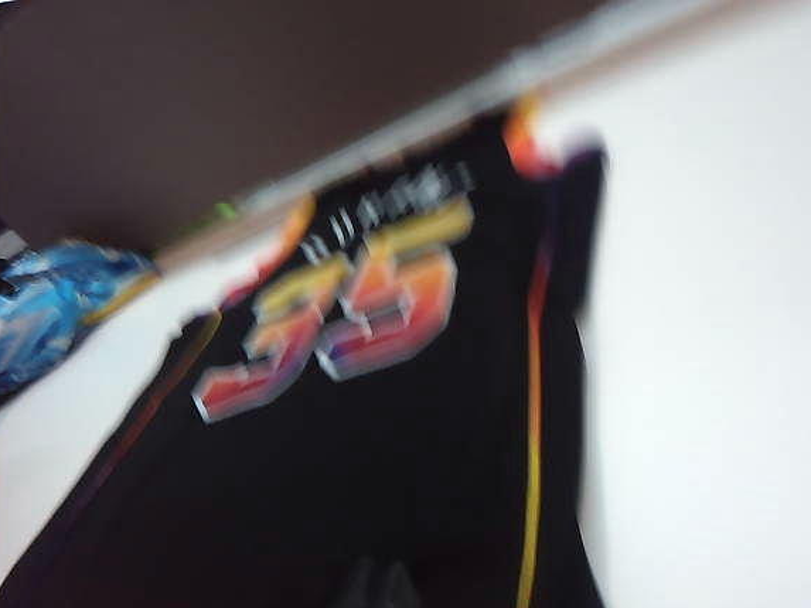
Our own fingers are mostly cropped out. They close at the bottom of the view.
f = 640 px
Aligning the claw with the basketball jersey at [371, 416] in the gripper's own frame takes 1.5 inches to the left and 5.6 inches down.
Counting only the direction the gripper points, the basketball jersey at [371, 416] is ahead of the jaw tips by 8.6 inches.
